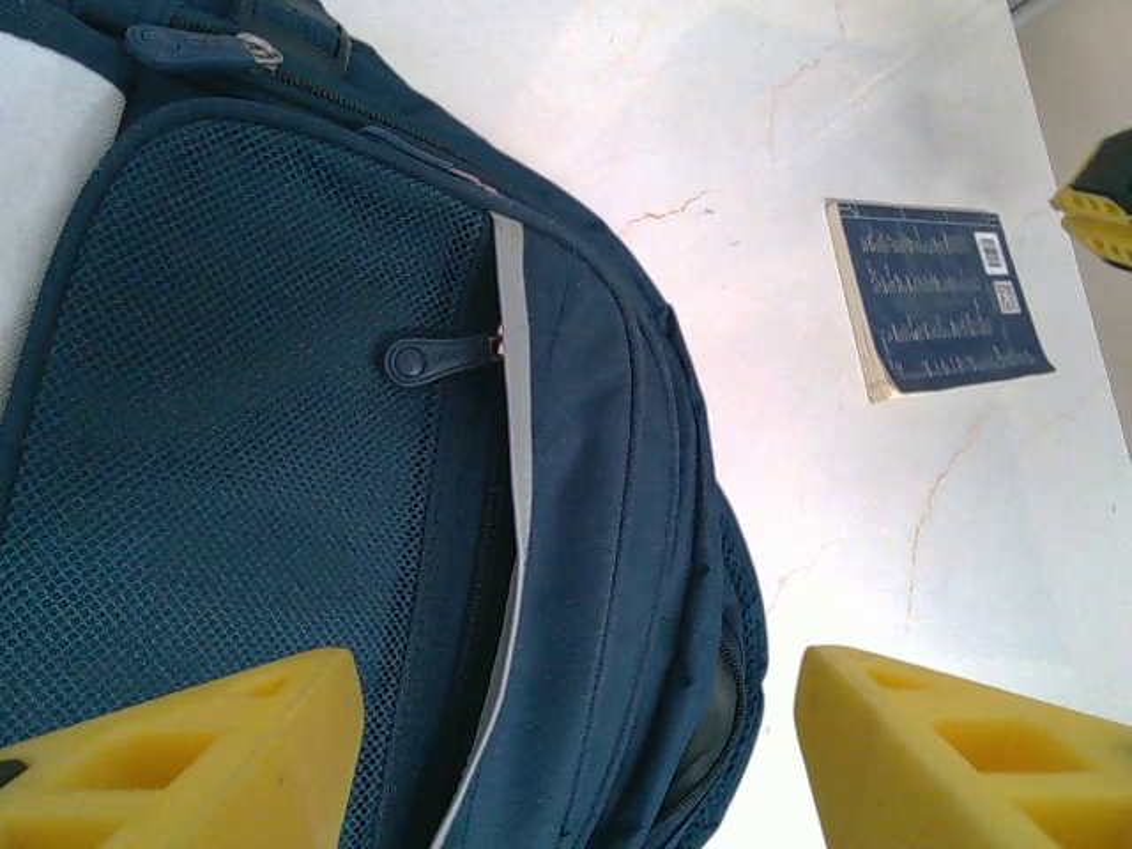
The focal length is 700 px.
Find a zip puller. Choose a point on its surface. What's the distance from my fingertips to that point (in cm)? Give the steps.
Where the fingertips would meet: pixel (578, 682), depth: about 9.4 cm
Zip puller: pixel (434, 358), depth: about 18.7 cm
Forward = object depth - fingertip depth = 18.7 - 9.4 = 9.3 cm
Right of the fingertips: about -3.7 cm
Down from the fingertips: about -5.2 cm
Distance = sqrt(forward^2 + right^2 + down^2) = sqrt(9.3^2 + (-3.7)^2 + (-5.2)^2) = 11.3 cm
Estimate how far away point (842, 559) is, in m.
0.399
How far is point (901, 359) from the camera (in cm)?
44.5
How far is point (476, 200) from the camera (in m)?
0.197
